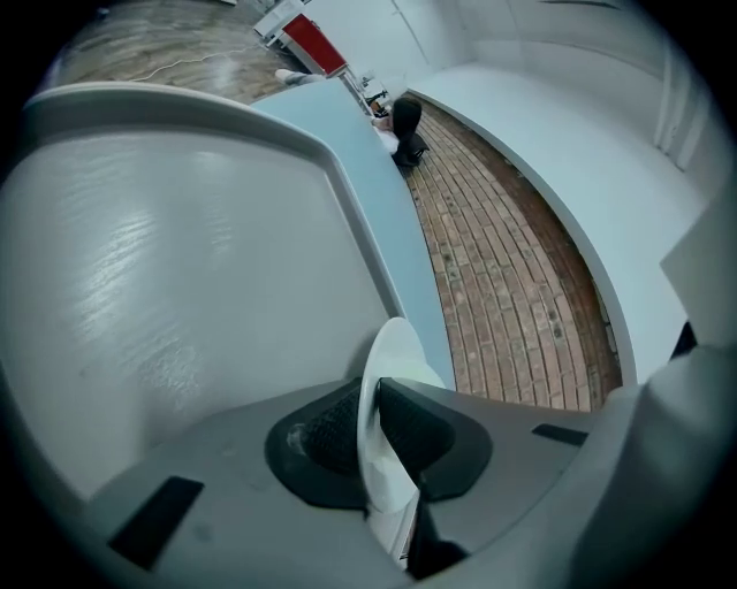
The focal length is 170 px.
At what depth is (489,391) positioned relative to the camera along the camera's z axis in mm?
538

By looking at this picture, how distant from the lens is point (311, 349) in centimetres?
9.5

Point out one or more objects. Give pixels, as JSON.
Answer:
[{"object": "white plate", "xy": [397, 345]}]

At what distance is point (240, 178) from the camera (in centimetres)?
7.3

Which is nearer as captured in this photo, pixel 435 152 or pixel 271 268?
pixel 271 268

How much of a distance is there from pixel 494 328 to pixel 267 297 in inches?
30.52

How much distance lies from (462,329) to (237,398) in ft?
2.509

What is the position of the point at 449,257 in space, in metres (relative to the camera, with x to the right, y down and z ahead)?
(0.391, -0.188, 0.813)

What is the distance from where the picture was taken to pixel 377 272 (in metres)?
0.176

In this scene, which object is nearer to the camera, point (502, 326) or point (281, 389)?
point (281, 389)

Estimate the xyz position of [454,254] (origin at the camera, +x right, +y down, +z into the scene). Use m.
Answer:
(0.412, -0.198, 0.803)

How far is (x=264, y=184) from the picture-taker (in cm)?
8.9

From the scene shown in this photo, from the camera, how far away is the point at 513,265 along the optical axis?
2.112 ft

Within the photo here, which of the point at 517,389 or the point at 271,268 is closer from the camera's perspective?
the point at 271,268

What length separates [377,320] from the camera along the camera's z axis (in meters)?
0.164

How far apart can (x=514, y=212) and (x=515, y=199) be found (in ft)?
0.317

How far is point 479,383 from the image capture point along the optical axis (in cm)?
56.9

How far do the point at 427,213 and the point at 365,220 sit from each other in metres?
0.970
